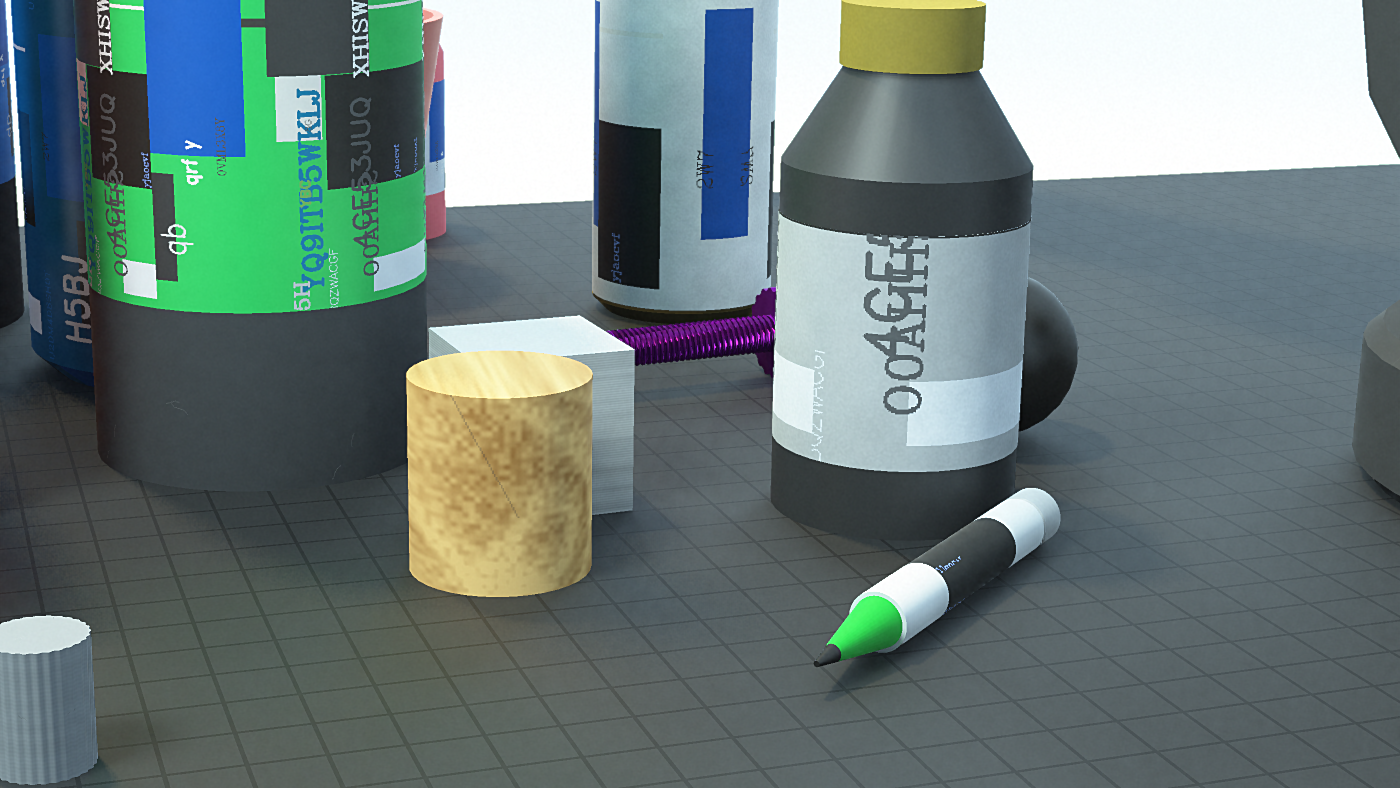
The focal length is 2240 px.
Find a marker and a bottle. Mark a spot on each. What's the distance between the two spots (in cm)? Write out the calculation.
Marker: pixel (943, 576), depth ≈ 41.8 cm
Bottle: pixel (901, 283), depth ≈ 45.2 cm
Difference in the image plane ≈ 5.6 cm
Depth difference = 45.2 − 41.8 = 3.4 cm
Straight-line distance = √(difference in the image plane² + depth difference²) = √(5.6² + 3.4²) = 6.6 cm
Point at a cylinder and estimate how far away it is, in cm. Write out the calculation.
Position in the image: (499, 472)
Edge pixels: (499, 350), (499, 596)
Apparent span = 596 − 350 = 246 px
Actual span ≈ 5.1 cm
Distance from the camera = focal length × actual span / apparent span = 2240 × 5.1 / 246 = 46.4 cm
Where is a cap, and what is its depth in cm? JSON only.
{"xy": [46, 700], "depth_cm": 34.5}
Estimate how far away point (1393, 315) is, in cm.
52.1
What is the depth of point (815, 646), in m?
0.409
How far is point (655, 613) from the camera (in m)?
0.424
